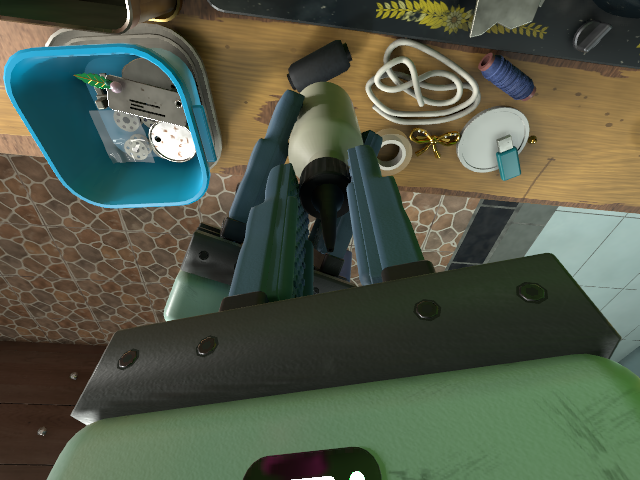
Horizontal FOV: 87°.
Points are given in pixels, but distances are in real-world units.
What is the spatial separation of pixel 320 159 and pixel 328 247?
46mm

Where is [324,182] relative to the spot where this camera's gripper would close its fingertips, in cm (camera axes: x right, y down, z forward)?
(-0.1, 0.2, -1.5)

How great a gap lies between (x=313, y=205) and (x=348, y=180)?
1.8 cm

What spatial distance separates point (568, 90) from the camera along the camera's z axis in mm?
294

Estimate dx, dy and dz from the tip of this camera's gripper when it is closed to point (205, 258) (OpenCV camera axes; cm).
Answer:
(-5.9, 3.5, 1.4)

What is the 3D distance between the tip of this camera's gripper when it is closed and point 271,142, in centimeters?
4.3

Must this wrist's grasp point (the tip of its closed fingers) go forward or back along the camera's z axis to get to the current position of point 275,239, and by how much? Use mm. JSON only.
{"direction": "back", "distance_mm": 46}

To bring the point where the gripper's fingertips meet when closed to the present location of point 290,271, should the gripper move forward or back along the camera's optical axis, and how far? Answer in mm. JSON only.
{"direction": "back", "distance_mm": 56}

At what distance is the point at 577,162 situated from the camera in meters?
0.339

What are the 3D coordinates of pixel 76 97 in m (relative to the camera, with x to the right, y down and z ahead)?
(-0.200, -0.117, 0.276)

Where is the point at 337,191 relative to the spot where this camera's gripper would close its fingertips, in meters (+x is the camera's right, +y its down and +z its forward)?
(0.004, 0.006, -0.015)

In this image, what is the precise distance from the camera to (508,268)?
63mm

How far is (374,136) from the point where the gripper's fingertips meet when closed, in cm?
5.6

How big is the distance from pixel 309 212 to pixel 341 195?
0.056 ft

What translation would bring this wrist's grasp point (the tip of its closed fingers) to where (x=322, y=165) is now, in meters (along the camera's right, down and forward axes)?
(-0.002, -0.005, -0.012)

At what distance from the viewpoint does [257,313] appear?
0.070 m

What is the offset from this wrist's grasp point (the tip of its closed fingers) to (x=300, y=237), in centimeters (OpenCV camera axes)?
(-1.1, 2.5, -2.0)

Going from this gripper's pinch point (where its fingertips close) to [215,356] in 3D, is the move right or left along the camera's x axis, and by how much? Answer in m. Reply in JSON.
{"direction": "left", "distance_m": 0.023}

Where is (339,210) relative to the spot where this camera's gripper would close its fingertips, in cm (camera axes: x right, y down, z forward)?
(0.5, 1.3, -0.5)

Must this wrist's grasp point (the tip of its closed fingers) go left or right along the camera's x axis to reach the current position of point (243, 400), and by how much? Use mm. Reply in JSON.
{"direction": "left", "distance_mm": 16}
